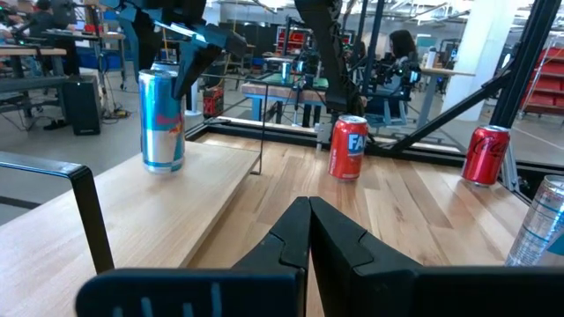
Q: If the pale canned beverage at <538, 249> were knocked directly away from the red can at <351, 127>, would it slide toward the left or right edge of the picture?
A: right
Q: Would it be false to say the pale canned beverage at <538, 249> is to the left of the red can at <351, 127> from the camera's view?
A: yes
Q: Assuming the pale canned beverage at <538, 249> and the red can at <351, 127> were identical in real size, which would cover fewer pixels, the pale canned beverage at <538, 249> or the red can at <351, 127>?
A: the red can
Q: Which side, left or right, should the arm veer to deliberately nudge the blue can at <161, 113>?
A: left
